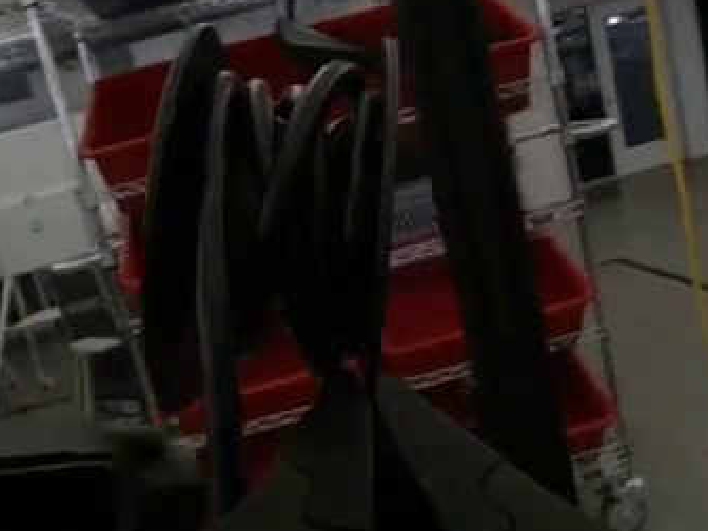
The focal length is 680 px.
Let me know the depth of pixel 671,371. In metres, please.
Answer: Around 2.657 m
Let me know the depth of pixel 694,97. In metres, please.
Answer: Around 4.664 m
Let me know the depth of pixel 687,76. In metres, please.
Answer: Around 4.657 m
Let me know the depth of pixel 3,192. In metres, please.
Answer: Around 4.227 m
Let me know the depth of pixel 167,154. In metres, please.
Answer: Around 0.103 m
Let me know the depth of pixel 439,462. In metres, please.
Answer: Around 0.075 m
